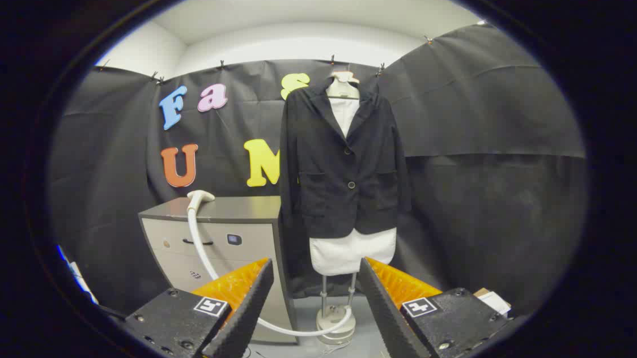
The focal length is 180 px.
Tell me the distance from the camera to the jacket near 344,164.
about 62.4 cm
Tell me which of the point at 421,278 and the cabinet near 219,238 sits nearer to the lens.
the cabinet near 219,238
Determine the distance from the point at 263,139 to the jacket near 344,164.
about 63.4 cm
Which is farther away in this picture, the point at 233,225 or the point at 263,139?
the point at 263,139
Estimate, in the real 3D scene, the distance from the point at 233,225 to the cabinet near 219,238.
about 7.7 cm
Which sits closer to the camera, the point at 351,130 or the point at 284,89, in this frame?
the point at 351,130
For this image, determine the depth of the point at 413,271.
about 89.9 cm
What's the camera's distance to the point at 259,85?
about 101.6 cm
